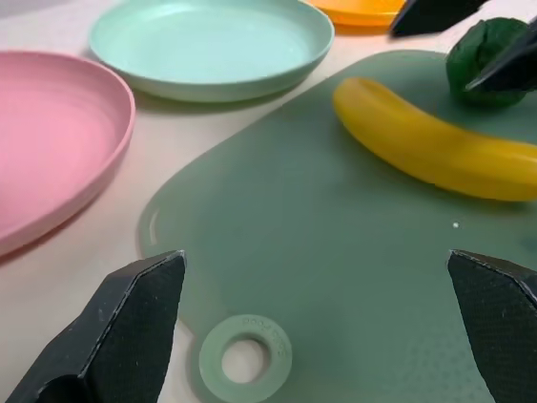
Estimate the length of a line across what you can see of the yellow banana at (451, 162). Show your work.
Physical size ~ 3.1 cm
Opposite edges: (442, 187), (464, 130)
Size in the image = sqrt((464 - 442)**2 + (187 - 130)**2) = 61 px
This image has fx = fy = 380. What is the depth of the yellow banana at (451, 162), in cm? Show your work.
Depth = focal length * physical size / size in the image = 380 * 3.1 / 61 = 19.3 cm
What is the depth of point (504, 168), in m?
0.19
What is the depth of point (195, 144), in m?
0.24
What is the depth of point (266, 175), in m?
0.22
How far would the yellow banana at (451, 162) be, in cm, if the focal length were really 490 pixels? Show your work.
Depth = focal length * physical size / size in the image = 490 * 3.1 / 61 = 24.9 cm
